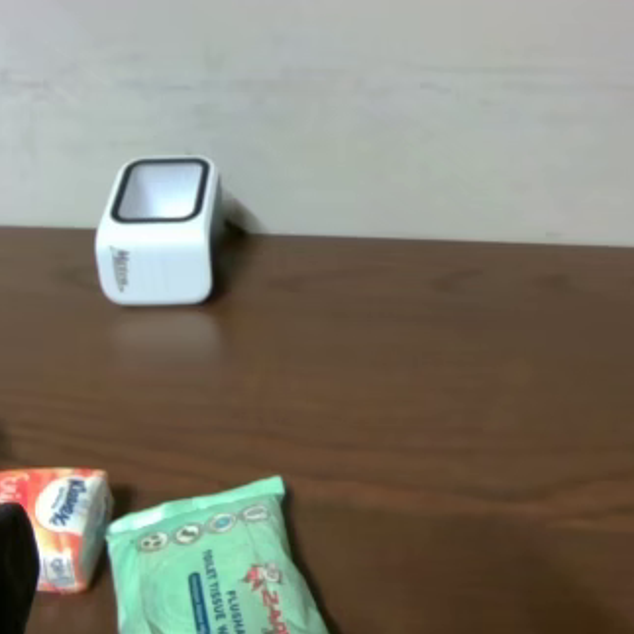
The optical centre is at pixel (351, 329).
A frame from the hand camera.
Please state where the white barcode scanner is relative to the camera as three numbers (x, y, z) in centimetres, using axes x right, y up, z backward.
(-14.5, 7.2, -47.7)
Could you estimate the x, y, z coordinates of the small orange tissue pack relative to the camera? I'd like them in centimetres, and the axes are x right, y up, z backward.
(-13.0, -7.6, -28.6)
